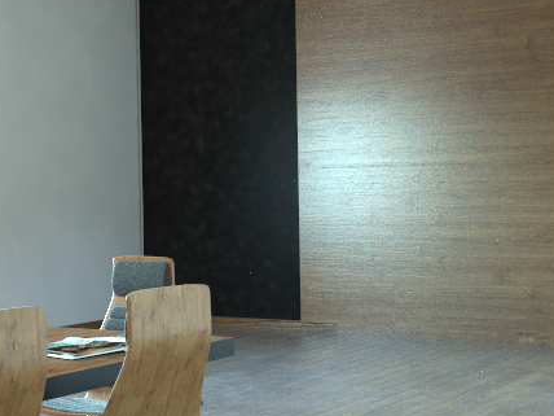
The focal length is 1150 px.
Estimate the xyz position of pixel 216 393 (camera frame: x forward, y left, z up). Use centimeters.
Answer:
(828, 43, -133)

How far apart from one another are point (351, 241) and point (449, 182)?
122 centimetres

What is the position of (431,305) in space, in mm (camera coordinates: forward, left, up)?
(11008, -1494, -936)

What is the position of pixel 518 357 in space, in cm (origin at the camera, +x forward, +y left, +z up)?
(970, -206, -127)

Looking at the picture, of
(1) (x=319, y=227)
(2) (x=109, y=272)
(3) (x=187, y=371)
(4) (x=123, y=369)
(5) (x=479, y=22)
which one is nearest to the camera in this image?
(4) (x=123, y=369)

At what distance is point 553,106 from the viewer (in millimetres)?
10331

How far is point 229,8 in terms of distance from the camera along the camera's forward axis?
12276 mm

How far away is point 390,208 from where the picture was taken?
11218mm

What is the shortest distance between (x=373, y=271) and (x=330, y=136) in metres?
1.43

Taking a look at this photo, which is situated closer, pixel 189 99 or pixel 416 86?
pixel 416 86

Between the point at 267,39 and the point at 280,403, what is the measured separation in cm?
523

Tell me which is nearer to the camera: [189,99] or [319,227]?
[319,227]

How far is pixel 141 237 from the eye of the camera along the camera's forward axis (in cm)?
1293

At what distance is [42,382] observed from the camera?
347cm

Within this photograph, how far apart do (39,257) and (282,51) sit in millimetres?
3253

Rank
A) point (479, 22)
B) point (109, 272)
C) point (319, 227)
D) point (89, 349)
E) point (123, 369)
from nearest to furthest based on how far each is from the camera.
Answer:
point (123, 369) → point (89, 349) → point (479, 22) → point (319, 227) → point (109, 272)

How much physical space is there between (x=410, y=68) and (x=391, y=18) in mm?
533

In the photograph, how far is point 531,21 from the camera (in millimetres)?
10419

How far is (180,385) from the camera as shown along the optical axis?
414 cm

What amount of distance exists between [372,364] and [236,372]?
1138mm

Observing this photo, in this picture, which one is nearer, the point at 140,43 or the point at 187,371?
the point at 187,371

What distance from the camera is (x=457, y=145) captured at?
10833 millimetres

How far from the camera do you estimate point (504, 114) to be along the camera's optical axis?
10576mm
